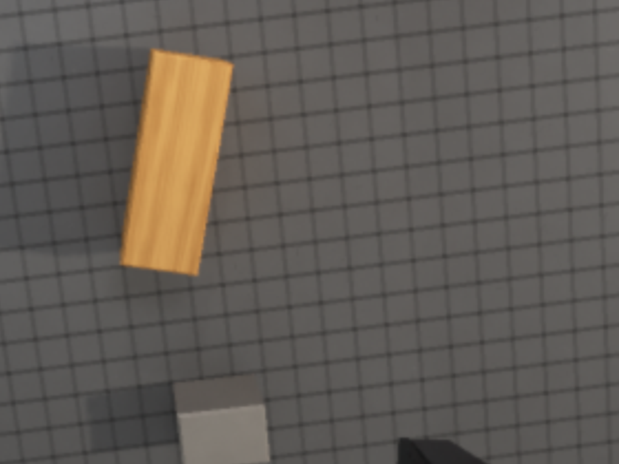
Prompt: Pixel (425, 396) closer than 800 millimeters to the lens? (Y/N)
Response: Y

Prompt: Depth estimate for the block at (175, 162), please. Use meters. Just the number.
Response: 0.321

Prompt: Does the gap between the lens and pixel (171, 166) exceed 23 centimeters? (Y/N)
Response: Y

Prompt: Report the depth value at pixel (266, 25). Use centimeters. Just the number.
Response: 36.1

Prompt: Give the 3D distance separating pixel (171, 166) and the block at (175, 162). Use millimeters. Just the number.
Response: 3

